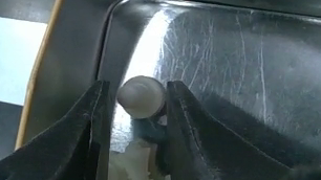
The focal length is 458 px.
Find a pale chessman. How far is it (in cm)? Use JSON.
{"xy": [143, 91], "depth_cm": 16.9}
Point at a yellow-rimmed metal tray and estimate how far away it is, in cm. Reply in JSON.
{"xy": [319, 56], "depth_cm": 15.9}
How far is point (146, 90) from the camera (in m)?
0.169
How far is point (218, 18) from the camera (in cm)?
16.9
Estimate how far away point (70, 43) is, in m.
0.149
